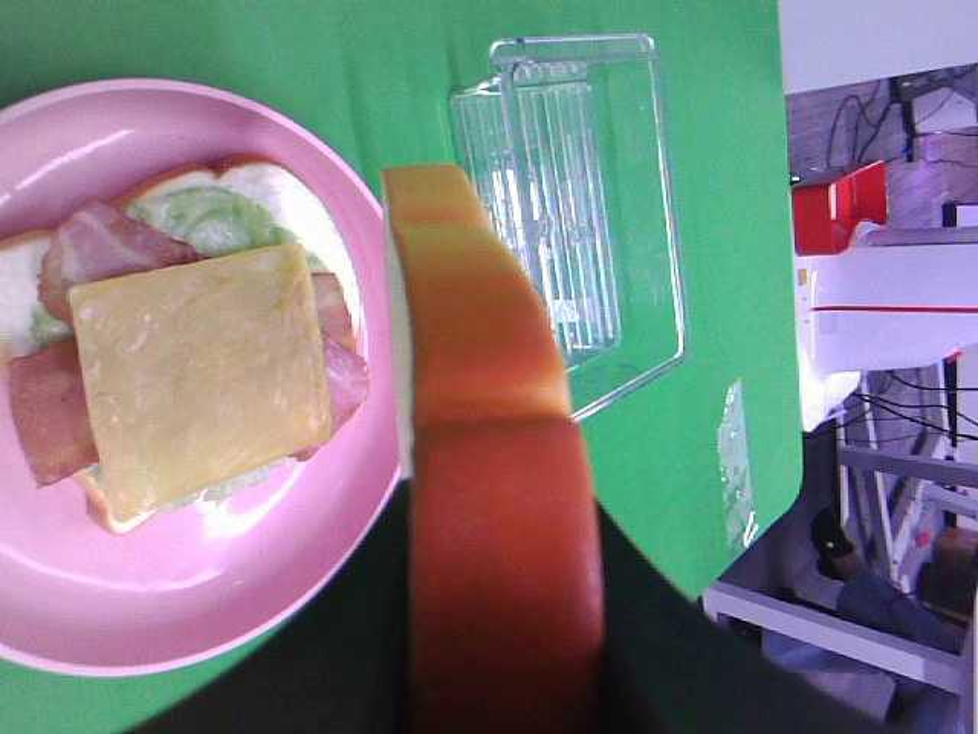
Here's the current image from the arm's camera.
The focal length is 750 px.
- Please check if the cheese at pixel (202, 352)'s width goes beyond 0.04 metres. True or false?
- true
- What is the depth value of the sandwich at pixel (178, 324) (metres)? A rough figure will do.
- around 0.27 metres
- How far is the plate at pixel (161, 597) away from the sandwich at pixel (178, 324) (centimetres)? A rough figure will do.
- around 11 centimetres
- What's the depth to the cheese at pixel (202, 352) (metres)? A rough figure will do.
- around 0.27 metres
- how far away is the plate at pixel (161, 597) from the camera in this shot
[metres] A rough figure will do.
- around 0.29 metres
